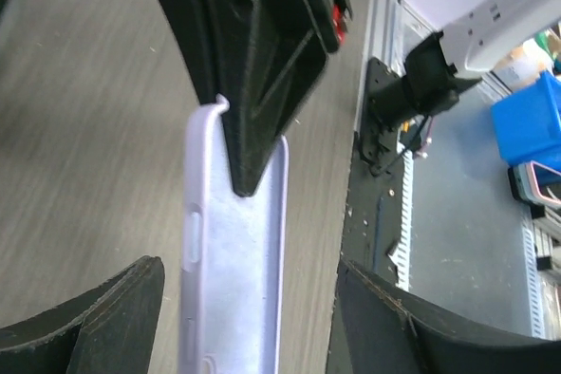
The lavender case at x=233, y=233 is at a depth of seventeen centimetres.
